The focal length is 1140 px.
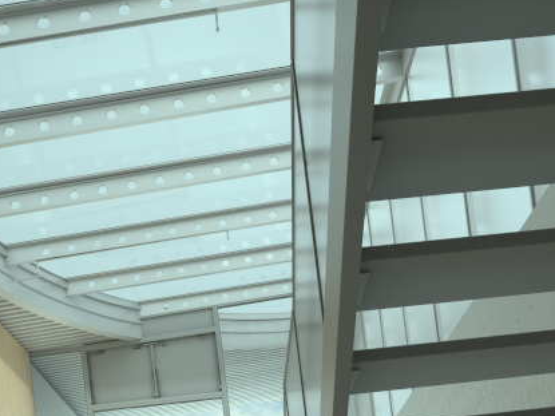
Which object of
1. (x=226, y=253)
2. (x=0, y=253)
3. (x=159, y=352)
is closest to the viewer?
(x=0, y=253)

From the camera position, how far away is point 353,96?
8.42 feet

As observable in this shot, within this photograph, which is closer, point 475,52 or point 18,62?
point 475,52

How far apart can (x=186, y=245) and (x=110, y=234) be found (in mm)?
1354

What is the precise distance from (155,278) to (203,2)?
658cm

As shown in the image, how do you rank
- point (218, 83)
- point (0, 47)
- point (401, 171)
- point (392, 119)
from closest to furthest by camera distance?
point (392, 119), point (401, 171), point (0, 47), point (218, 83)

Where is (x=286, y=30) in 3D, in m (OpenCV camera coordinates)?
(0.08, -1.37, 10.32)

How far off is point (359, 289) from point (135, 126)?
8.39m

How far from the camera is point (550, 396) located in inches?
262

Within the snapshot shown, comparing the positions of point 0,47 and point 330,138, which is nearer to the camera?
point 330,138

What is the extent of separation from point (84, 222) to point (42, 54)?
13.2 feet

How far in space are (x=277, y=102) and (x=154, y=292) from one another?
599 centimetres

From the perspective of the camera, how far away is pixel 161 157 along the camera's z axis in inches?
485

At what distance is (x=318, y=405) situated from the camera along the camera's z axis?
437 cm

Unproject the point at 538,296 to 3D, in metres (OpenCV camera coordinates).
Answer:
(1.54, 0.50, 6.85)

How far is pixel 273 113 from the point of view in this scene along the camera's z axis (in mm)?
11822

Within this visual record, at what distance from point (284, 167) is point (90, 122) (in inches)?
96.9

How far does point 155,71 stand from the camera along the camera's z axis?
10.6 metres

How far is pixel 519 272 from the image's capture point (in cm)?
337

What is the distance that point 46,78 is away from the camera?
10.3m

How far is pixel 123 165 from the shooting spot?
1234 centimetres

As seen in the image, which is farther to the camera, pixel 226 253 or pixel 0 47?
pixel 226 253

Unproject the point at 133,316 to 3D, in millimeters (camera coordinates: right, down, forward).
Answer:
(-2122, 1550, 17096)
